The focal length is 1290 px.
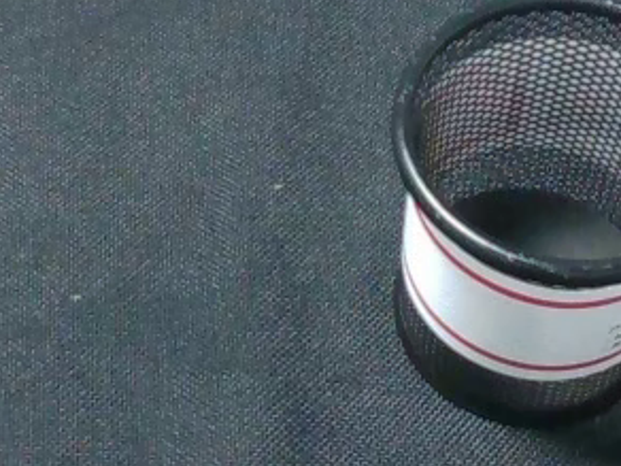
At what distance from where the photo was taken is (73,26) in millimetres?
460

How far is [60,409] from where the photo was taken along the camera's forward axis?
382 mm

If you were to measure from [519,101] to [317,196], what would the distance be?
8.0 centimetres

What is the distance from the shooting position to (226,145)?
1.419 feet

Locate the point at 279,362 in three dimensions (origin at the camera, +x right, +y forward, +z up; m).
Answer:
(-0.009, 0.390, -0.039)

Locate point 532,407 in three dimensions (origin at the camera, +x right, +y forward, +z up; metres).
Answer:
(0.063, 0.366, -0.050)

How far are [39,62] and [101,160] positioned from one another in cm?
4.8

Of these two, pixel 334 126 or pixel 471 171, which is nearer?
pixel 471 171

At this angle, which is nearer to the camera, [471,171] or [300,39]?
[471,171]

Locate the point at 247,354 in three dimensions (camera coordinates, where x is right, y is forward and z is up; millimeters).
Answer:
(-19, 391, -37)

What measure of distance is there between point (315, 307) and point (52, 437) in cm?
8.7

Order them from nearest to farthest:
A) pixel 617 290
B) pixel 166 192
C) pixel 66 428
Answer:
pixel 617 290 < pixel 66 428 < pixel 166 192

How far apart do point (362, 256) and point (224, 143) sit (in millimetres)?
63

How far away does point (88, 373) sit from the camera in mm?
389

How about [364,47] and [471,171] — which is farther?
[364,47]

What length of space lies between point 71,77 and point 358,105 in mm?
99

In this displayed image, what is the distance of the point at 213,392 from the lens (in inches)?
15.14

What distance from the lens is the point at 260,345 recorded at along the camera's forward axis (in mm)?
393

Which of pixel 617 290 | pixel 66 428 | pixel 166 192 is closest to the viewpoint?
pixel 617 290

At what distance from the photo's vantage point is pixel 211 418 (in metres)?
0.380

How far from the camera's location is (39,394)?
38.5 centimetres

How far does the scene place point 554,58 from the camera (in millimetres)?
360
